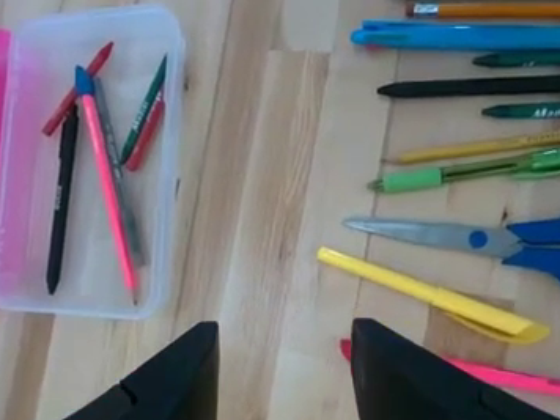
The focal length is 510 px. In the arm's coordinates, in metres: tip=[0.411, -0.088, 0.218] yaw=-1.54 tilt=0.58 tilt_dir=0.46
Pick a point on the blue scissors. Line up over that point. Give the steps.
Blue scissors: at (552, 244)
Spot straight below the gripper: (351, 344)
Error right in the picture ≈ 0.117 m
Error up in the picture ≈ 0.056 m
Picture right, in the arm's axes = (cos(yaw), sin(yaw)) = (cos(-1.54), sin(-1.54)) = (0.031, -1.000)
Picture up, in the arm's axes = (-sin(yaw), cos(yaw)) = (1.000, 0.031)
Move = error right × picture right + error up × picture up = 0.117 × (0.031, -1.000) + 0.056 × (1.000, 0.031) = (0.060, -0.115) m
New position = tip + move = (0.411, -0.088) + (0.060, -0.115) = (0.471, -0.203) m
Length of the move = √(0.060² + (-0.115)²) = 0.130 m
Already lined up (within 0.02 m)? 0.130 ≥ 0.02, so no
